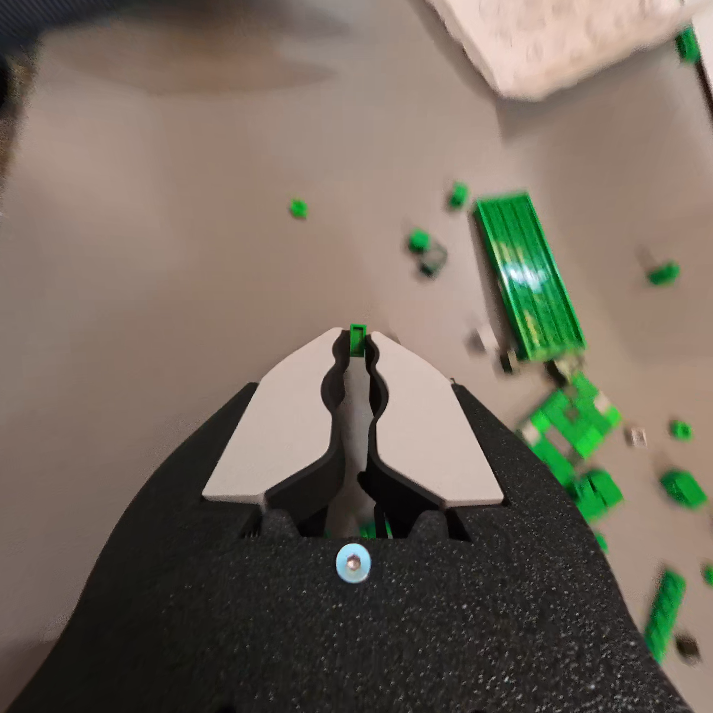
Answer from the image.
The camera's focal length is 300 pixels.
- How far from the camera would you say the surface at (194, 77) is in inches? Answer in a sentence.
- It's about 7.2 inches away.
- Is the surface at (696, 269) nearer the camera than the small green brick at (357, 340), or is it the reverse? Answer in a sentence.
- The small green brick at (357, 340) is closest.
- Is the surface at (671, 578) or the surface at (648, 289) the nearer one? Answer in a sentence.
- The nearer one is the surface at (671, 578).
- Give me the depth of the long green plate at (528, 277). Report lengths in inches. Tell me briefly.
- 6.5 inches.
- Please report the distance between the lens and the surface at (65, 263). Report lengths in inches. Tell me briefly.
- Close to 6.3 inches.
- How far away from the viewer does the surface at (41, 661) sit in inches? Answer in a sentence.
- I'd say 5.2 inches.
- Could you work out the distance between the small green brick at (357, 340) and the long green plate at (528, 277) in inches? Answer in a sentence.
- I get 4.1 inches.
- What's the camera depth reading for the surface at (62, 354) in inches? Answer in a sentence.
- I'd say 6.1 inches.
